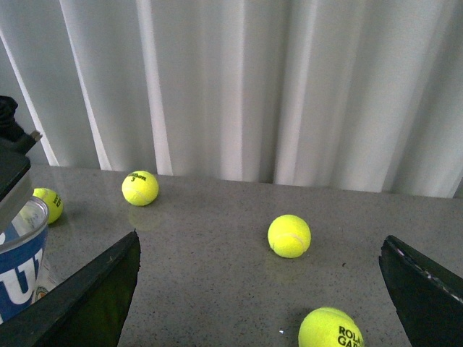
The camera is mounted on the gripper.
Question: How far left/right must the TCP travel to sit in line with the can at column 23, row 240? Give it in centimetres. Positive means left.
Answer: 15.9

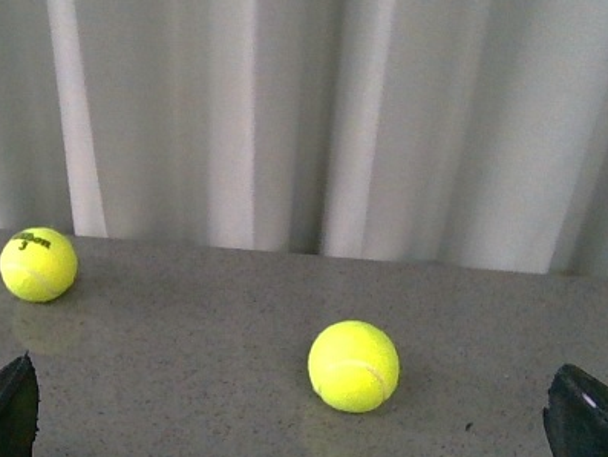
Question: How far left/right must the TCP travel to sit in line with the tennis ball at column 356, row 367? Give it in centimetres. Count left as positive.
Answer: -8.1

